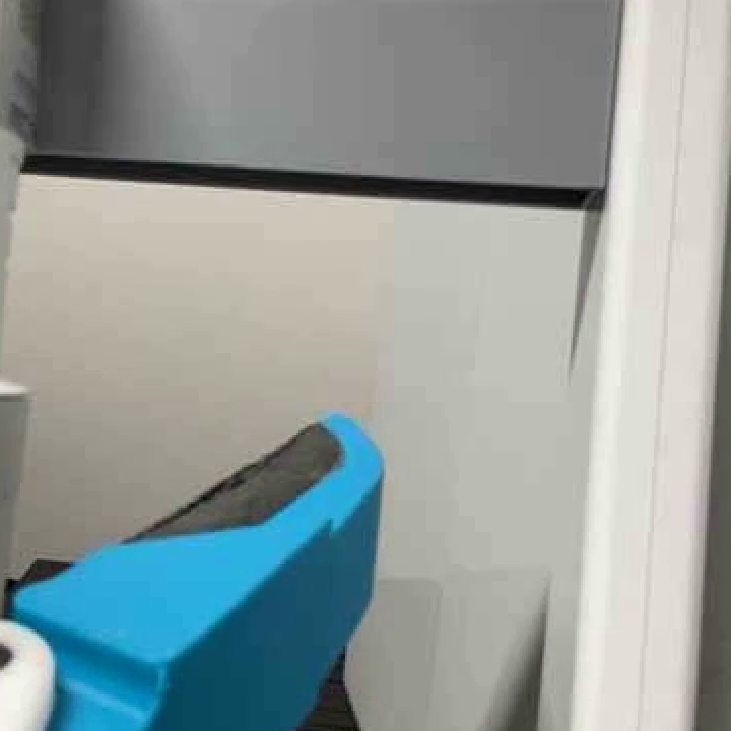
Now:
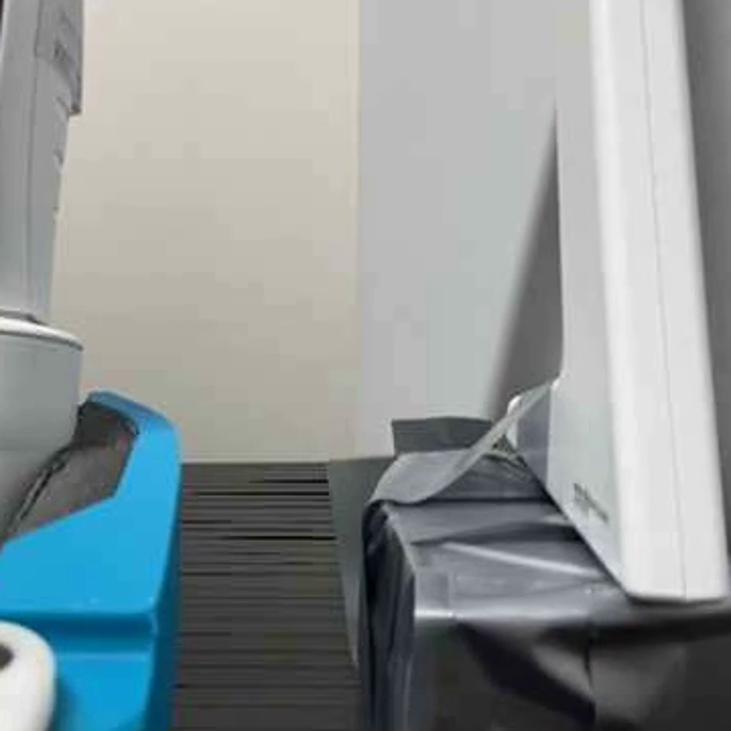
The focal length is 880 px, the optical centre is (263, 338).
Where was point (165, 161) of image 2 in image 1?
[200, 243]
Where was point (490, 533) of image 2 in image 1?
out of view
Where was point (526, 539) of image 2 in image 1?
out of view
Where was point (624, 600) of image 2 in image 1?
out of view
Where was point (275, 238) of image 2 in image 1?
[306, 338]
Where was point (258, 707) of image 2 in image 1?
out of view
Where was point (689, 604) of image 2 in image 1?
out of view
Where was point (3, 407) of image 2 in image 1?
moved
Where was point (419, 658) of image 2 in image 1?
out of view
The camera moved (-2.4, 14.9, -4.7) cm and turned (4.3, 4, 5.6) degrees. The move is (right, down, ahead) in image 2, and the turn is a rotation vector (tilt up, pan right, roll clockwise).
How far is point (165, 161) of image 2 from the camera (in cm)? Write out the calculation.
In image 1: (200, 243)
Lens distortion: small
Without the rotation = (200, 243) rotated by (-4.3, -4, -5.6) degrees = (133, 318)
Disparity in y = 318 - 161 = 157 px
Pixels from centre = 318 - 338 = -20 px
Depth = (focal length * move down - pixels from centre * move ahead) / disparity = (880 * 14.9 - (-20) * (-4.7)) / 157 = (13112 - 94) / 157 = 13018 / 157 = 82.9 cm
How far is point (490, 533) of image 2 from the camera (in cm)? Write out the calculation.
In image 1: out of view, so can't triangulate
Estimated depth: about 22.9 cm
